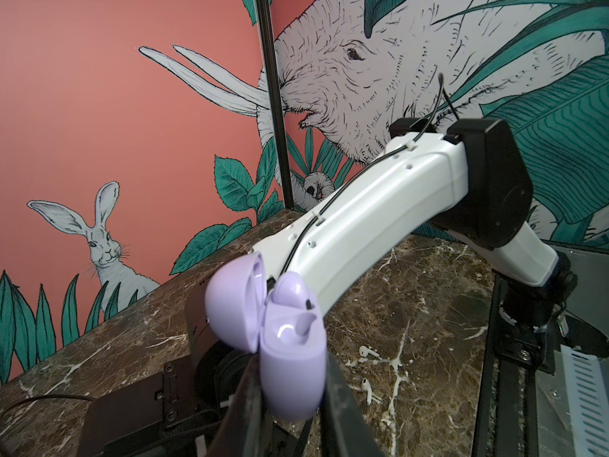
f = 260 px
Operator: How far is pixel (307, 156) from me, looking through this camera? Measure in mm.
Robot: Close to 1012 millimeters.
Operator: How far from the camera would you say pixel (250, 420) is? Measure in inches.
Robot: Pixel (250, 420) sits about 2.7 inches away.
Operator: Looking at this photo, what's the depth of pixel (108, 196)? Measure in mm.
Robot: It's roughly 601 millimeters from the lens.
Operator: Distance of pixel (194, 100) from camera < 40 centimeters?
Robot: no
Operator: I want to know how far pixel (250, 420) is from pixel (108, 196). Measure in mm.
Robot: Around 716 millimeters, point to point.
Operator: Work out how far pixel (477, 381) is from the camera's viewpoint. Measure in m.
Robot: 0.402 meters.
